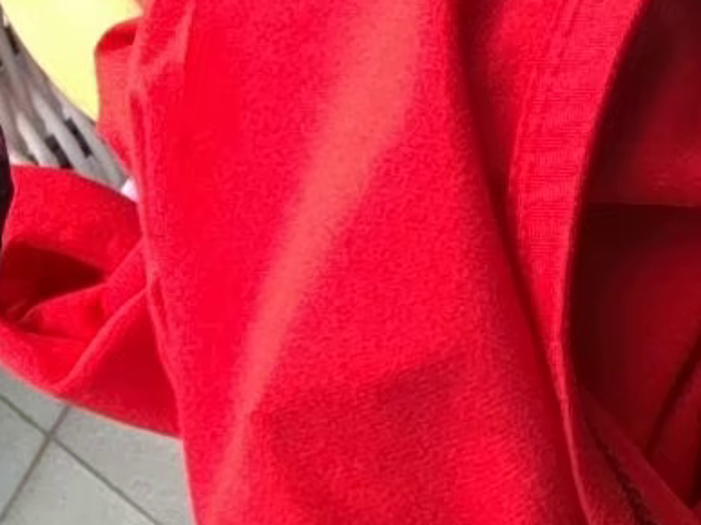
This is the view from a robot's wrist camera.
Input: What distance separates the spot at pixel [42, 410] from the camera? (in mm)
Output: about 888 mm
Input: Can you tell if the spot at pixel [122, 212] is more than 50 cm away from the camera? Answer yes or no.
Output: no
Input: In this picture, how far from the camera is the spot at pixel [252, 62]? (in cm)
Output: about 20.7 cm
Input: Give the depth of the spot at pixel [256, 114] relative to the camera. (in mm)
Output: about 207 mm
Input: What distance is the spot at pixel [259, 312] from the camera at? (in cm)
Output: about 20.0 cm
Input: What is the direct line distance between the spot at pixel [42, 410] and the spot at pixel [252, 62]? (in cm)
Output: about 72.9 cm
